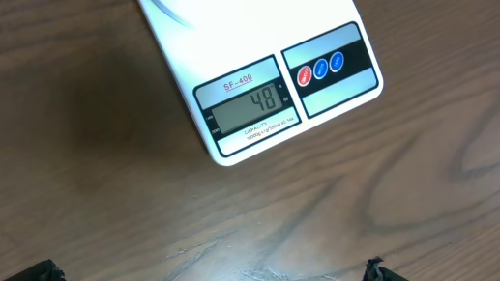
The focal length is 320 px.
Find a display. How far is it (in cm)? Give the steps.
Pixel: (258, 101)
Edges: (217, 122), (278, 94)
Size in the image = sqrt((278 - 217)^2 + (122 - 94)^2) = 67 px
Physical size: about 5.0 cm
Distance from the camera = focal length * physical size / size in the image = 320 * 5.0 / 67 = 23.9 cm
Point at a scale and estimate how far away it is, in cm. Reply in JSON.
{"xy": [272, 59], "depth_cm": 23.2}
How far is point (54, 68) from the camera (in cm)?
23.4
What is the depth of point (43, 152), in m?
0.229
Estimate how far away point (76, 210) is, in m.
0.229
